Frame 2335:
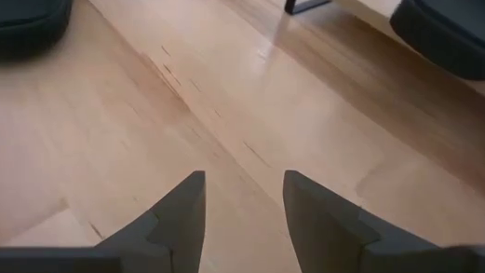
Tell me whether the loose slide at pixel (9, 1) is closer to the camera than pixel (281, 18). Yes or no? yes
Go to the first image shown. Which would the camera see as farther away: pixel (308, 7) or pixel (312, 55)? pixel (308, 7)
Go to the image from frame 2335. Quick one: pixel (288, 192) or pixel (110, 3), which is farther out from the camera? pixel (110, 3)
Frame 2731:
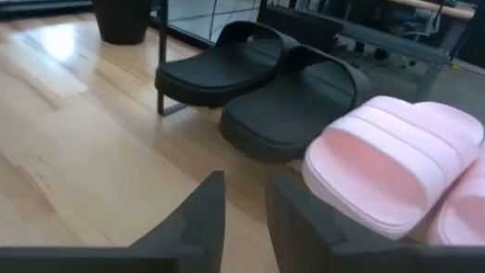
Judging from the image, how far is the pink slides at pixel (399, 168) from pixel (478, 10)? roughly 2864 mm
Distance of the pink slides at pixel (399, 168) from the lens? roughly 225 mm
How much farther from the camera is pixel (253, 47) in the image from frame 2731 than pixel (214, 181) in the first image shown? 245 mm
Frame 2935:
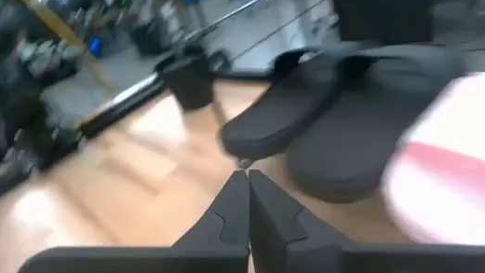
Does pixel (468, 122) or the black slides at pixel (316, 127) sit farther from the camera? the black slides at pixel (316, 127)
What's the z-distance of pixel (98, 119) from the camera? roughly 686 mm
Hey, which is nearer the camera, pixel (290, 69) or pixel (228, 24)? pixel (290, 69)
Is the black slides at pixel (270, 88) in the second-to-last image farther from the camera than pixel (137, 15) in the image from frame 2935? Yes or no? no
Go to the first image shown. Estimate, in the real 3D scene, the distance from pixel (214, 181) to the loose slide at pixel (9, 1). roughly 193 mm
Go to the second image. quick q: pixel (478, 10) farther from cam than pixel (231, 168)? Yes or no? yes
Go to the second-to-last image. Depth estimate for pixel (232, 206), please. roughly 278 mm
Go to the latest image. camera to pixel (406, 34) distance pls roughly 2211 mm
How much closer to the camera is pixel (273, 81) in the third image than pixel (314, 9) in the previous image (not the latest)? 2543 mm
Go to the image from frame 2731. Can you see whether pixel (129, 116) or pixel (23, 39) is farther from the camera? pixel (23, 39)
